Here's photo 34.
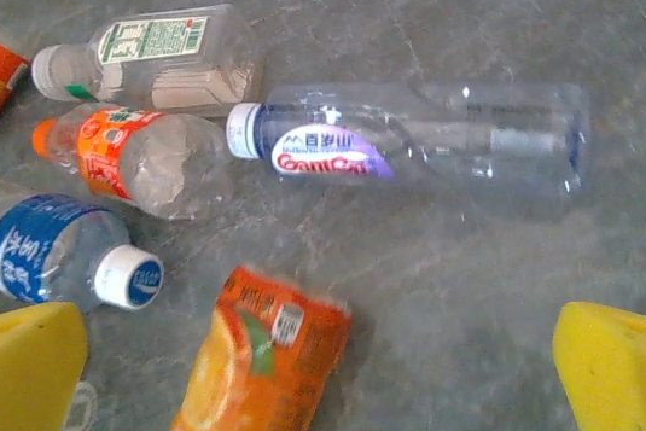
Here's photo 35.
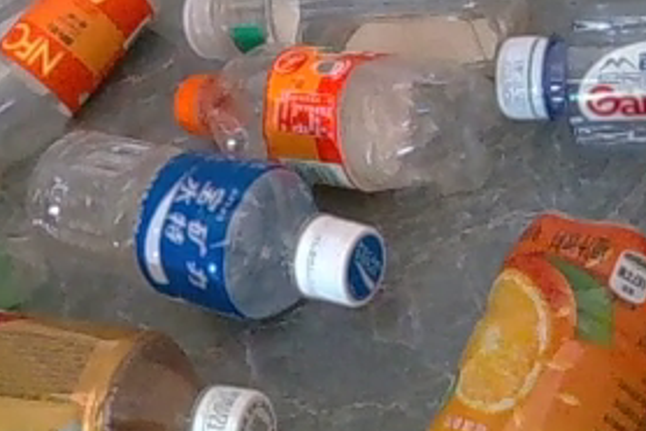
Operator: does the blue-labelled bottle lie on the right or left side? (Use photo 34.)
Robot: Right.
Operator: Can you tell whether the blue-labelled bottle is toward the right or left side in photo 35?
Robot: Left.
